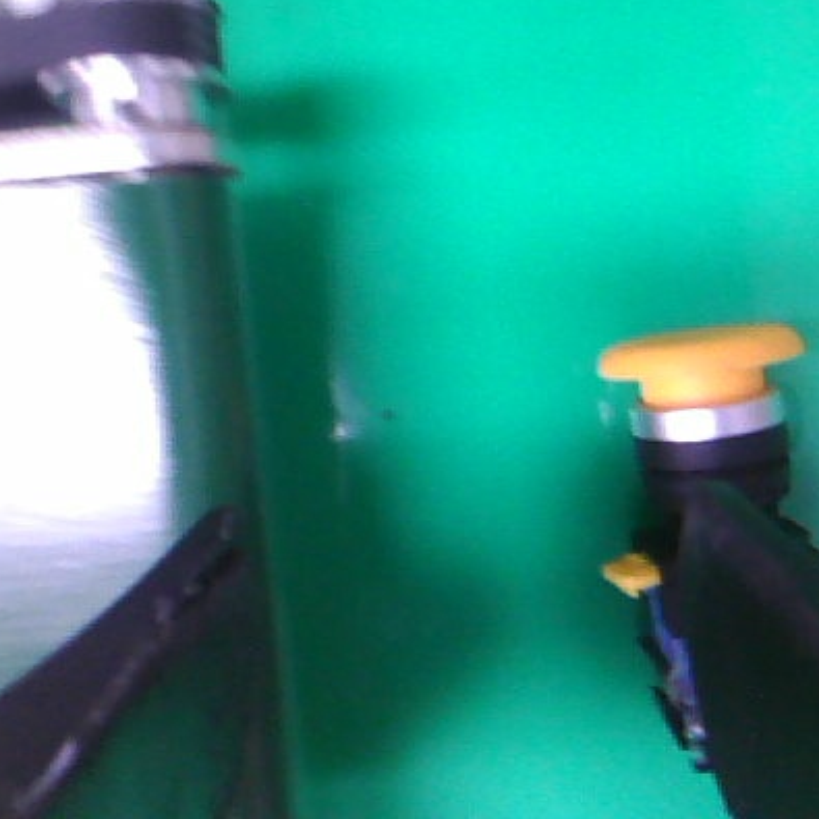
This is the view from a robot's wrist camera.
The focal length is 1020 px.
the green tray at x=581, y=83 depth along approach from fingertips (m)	0.13
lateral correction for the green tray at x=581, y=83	right
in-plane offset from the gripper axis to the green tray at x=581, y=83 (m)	0.02 right, 0.04 up
